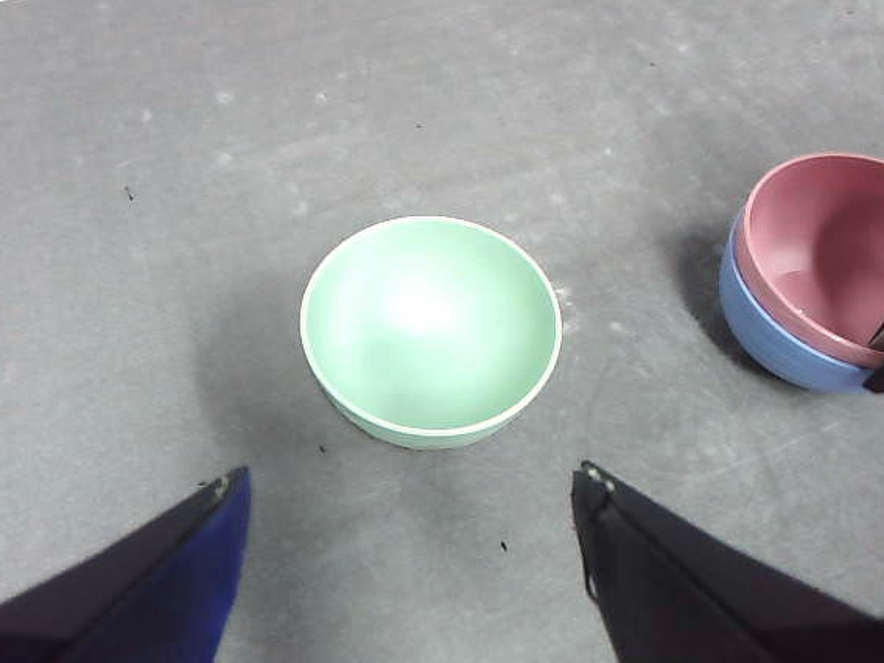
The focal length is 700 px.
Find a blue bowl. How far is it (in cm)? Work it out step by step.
Location: (780, 352)
Edge pixels: (722, 263), (836, 391)
Apparent span = sqrt((836 - 722)^2 + (391 - 263)^2) = 171 px
Real span ≈ 10.0 cm
Depth = focal length * real span / apparent span = 700 * 10.0 / 171 = 40.9 cm
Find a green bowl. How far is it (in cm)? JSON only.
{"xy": [430, 316], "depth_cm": 48.1}
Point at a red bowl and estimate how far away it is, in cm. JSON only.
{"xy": [817, 234], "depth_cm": 48.8}
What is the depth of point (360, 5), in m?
0.685
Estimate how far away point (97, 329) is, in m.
0.485
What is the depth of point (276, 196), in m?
0.553
